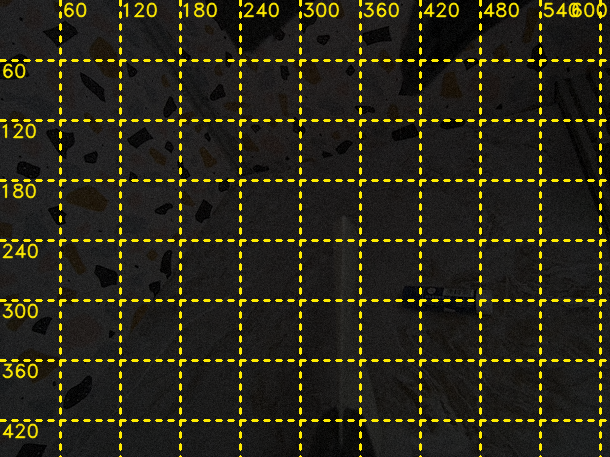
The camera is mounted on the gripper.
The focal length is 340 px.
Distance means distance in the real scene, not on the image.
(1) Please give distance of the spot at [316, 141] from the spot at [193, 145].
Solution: Roughly 11.2 inches.
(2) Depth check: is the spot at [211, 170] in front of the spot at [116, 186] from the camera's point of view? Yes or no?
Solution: No.
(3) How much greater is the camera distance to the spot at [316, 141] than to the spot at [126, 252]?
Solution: Roughly 6.1 inches.
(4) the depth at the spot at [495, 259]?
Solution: Roughly 15.4 inches.
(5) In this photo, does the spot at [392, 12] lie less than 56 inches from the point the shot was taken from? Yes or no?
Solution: Yes.
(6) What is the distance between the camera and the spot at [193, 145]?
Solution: Roughly 32.9 inches.
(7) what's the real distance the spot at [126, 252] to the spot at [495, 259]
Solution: Roughly 24.8 inches.
